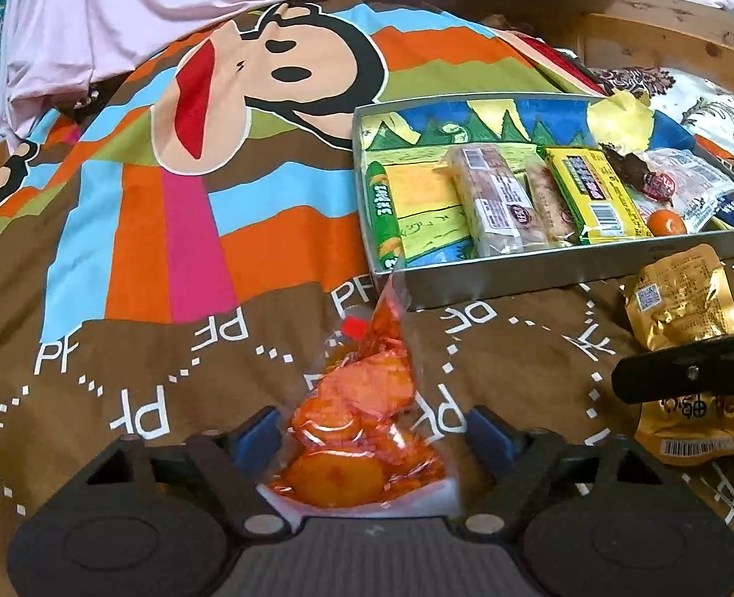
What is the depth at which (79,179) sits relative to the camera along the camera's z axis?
242 mm

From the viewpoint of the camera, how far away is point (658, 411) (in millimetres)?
122

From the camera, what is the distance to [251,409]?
14.9 centimetres

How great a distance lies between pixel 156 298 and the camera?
203 mm

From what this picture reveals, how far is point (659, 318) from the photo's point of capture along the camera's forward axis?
5.52 inches

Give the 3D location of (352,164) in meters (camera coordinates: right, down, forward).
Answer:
(-0.014, -0.129, 0.347)

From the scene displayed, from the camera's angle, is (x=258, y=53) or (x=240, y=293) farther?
(x=258, y=53)

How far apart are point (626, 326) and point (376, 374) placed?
14.6 centimetres

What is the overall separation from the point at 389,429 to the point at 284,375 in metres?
0.062

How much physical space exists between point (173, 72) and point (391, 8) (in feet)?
1.109

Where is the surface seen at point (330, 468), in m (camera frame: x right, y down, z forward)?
(-0.013, 0.060, 0.124)

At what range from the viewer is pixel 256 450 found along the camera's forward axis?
0.114m

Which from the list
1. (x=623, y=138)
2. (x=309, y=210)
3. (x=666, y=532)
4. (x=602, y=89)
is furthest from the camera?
(x=602, y=89)

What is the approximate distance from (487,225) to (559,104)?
0.279 m

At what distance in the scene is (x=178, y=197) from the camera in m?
0.284

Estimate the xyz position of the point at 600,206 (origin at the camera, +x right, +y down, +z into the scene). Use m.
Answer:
(0.151, -0.062, 0.206)

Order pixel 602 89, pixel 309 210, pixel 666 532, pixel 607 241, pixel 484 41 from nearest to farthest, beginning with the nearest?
pixel 666 532 → pixel 607 241 → pixel 309 210 → pixel 602 89 → pixel 484 41

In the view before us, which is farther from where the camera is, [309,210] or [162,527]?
[309,210]

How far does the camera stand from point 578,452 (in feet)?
0.262

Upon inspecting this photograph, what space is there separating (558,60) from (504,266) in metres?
0.473

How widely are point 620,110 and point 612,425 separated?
1.326ft

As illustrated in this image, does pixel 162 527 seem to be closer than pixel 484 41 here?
Yes

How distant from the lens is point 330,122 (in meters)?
0.375
